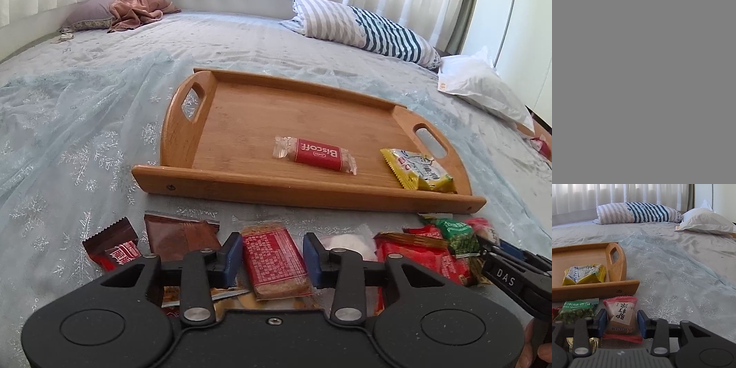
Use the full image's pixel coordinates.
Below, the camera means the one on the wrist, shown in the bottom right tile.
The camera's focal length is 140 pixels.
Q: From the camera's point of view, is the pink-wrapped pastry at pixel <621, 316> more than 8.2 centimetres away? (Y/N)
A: Y
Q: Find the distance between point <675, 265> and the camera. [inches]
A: It's 12.5 inches away.
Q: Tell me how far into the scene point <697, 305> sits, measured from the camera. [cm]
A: Point <697, 305> sits about 18.7 centimetres away.
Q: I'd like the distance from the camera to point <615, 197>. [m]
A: Looks like 1.427 metres.
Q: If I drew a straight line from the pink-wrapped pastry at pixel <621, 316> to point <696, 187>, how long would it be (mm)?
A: That's roughly 1877 millimetres.
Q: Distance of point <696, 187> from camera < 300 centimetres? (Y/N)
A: Y
